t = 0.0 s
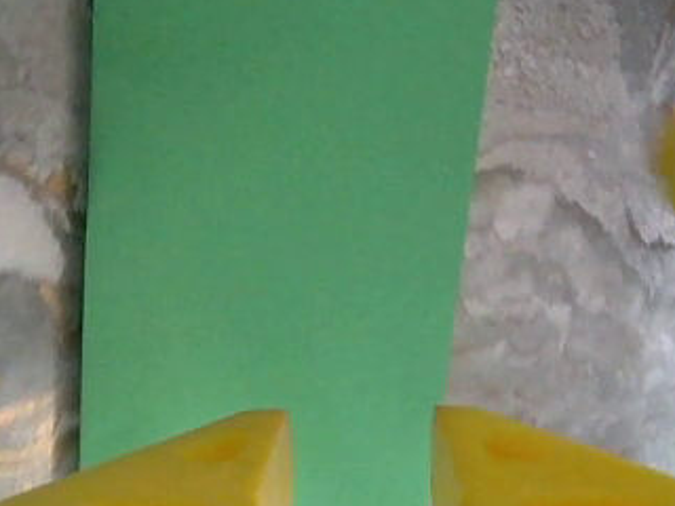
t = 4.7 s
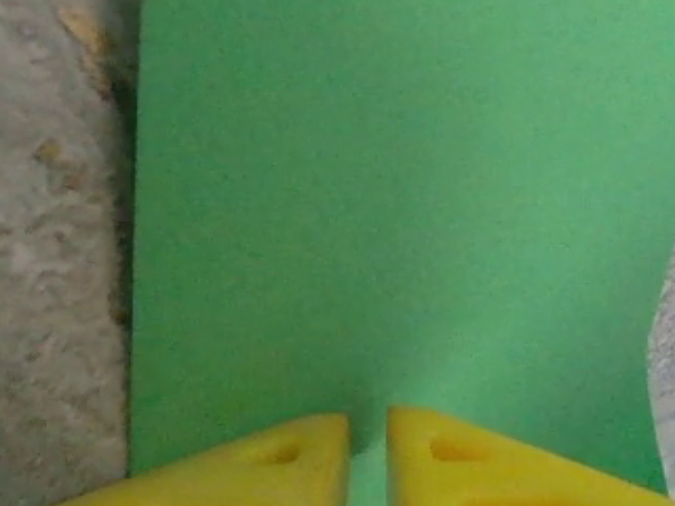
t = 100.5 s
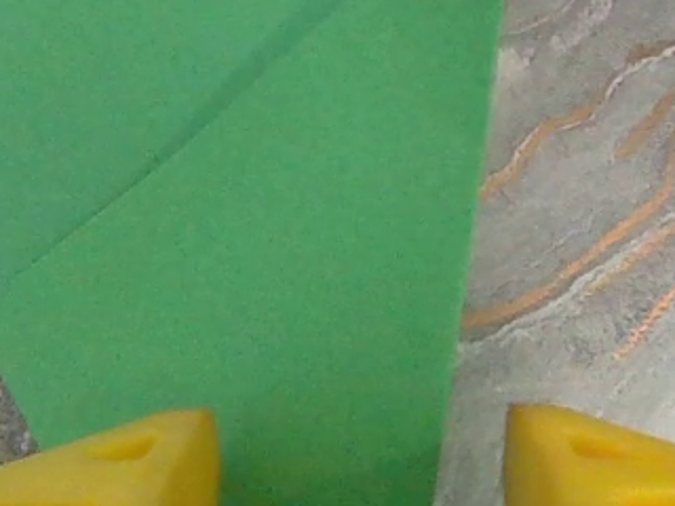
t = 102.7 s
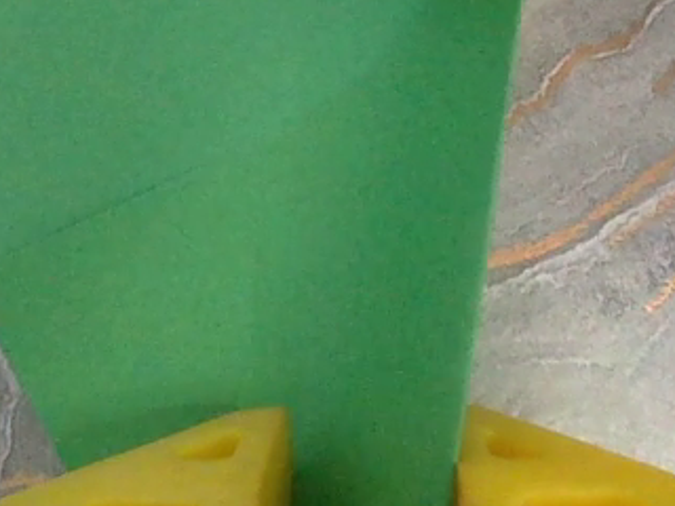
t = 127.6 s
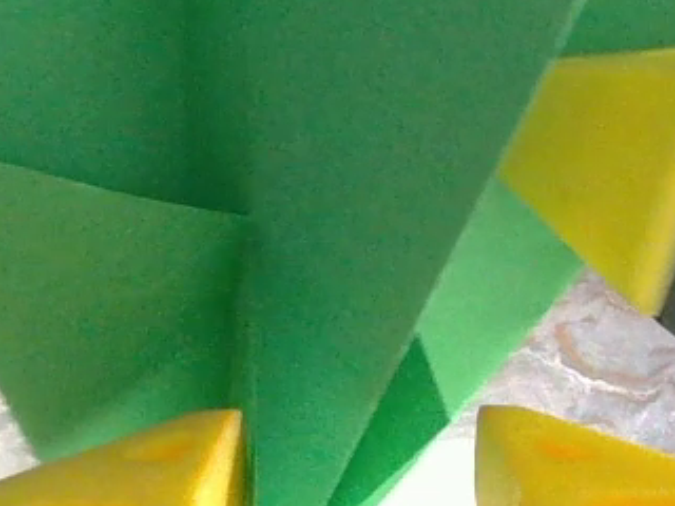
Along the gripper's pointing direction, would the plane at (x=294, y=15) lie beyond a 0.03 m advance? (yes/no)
No.
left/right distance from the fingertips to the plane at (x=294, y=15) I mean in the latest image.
Left 0.007 m.
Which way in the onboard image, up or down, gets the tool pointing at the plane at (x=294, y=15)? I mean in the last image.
Up.
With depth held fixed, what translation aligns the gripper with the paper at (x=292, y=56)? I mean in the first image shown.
Left 0.012 m; up 0.021 m.
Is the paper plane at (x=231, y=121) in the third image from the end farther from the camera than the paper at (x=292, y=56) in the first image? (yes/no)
No.
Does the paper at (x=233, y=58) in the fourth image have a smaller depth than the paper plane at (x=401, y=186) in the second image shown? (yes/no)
No.
